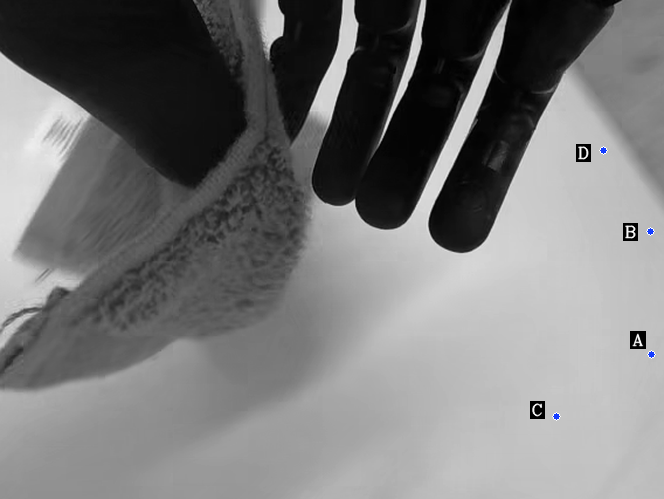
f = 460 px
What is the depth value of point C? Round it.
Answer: That's 0.41 metres.
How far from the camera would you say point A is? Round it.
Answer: It's roughly 0.48 metres from the lens.
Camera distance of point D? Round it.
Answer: It's about 0.60 metres away.
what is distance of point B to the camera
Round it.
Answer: Around 0.57 metres.
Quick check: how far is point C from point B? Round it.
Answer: I get 0.31 metres.
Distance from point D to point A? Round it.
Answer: Around 0.27 metres.
